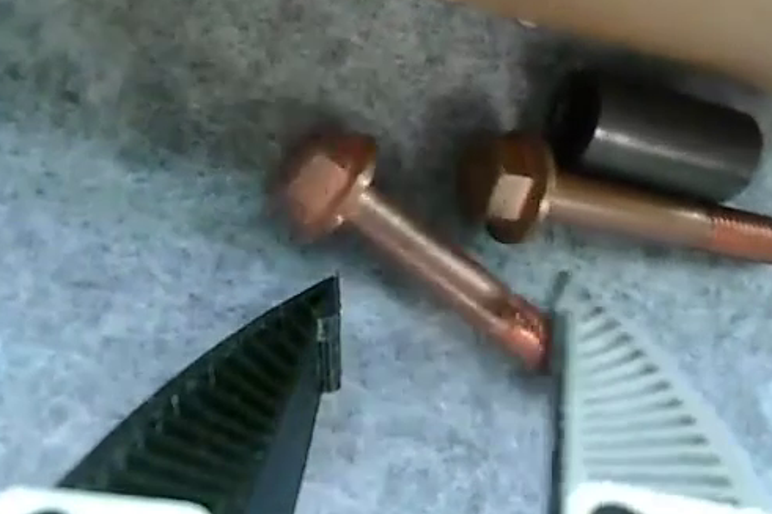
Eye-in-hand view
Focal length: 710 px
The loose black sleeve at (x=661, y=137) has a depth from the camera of 11.8 cm.
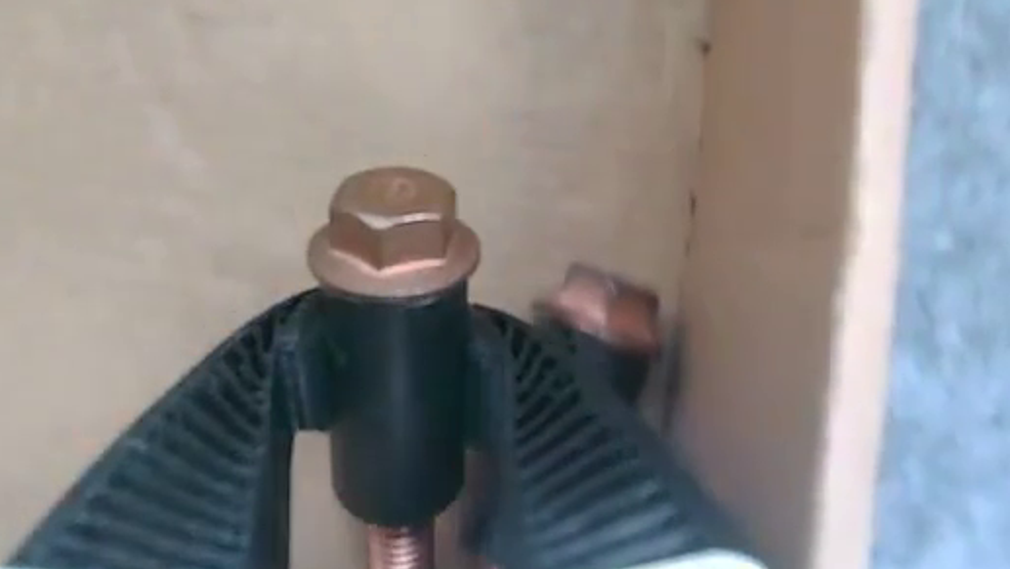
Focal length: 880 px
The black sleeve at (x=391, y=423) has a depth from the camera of 11.3 cm.
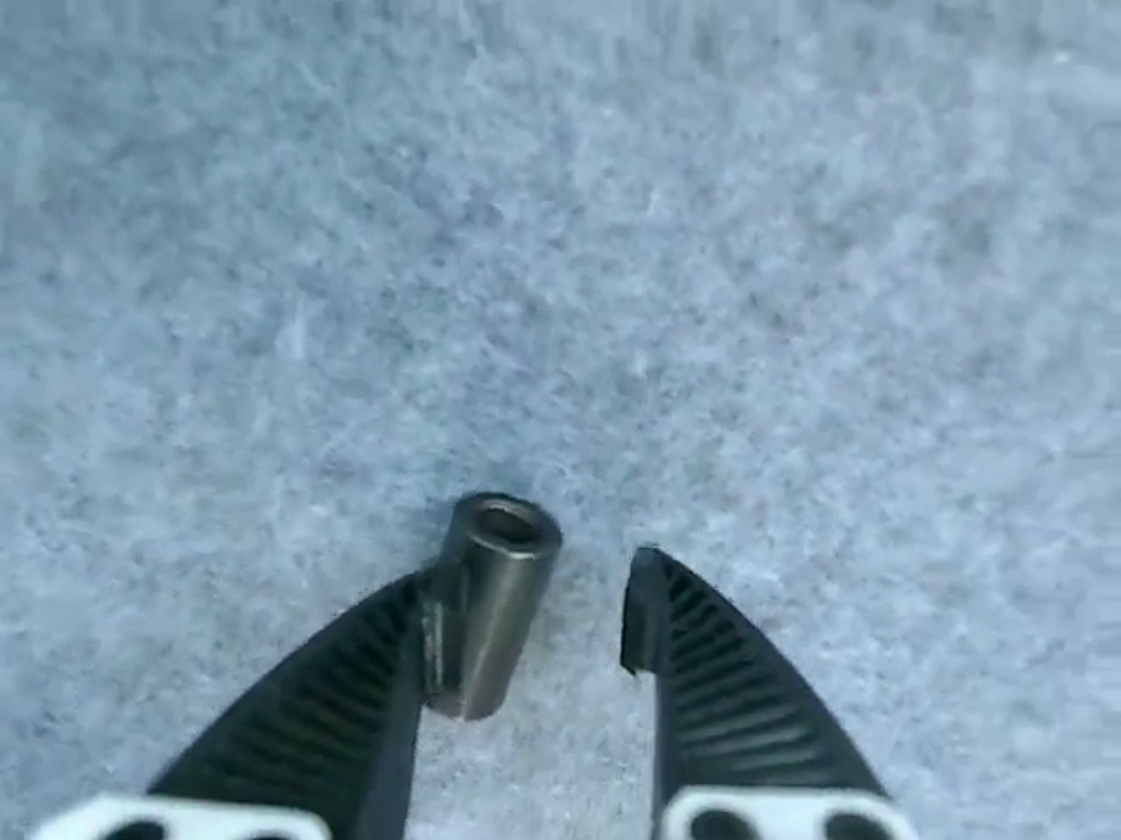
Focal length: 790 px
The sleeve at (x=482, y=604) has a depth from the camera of 11.5 cm.
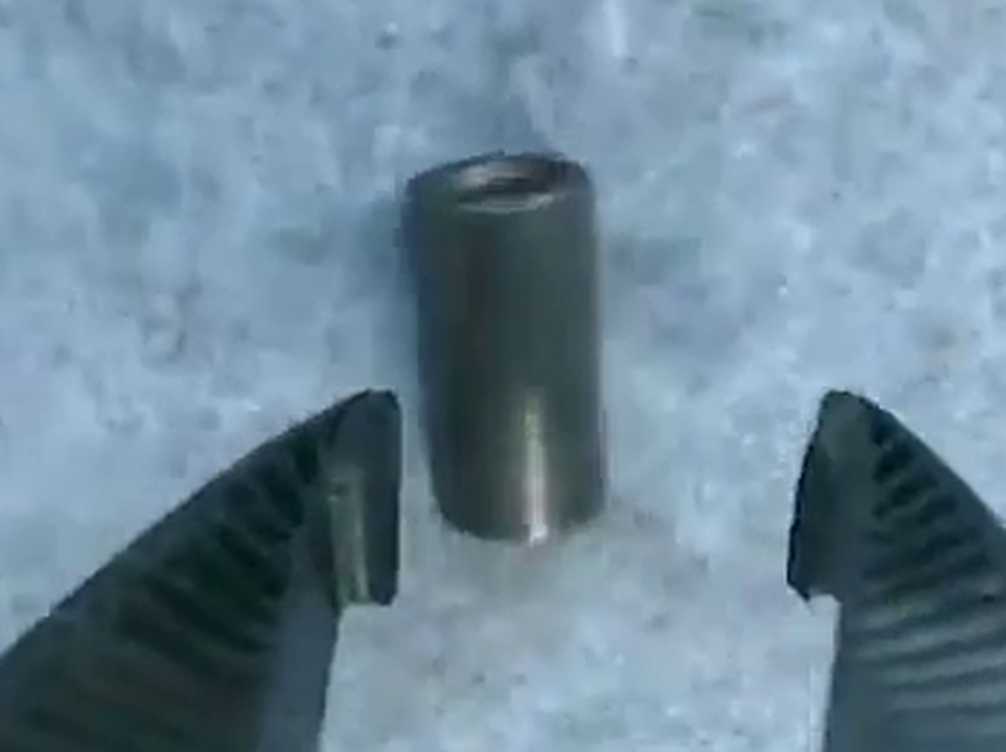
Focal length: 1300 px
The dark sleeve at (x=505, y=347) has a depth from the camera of 12.6 cm.
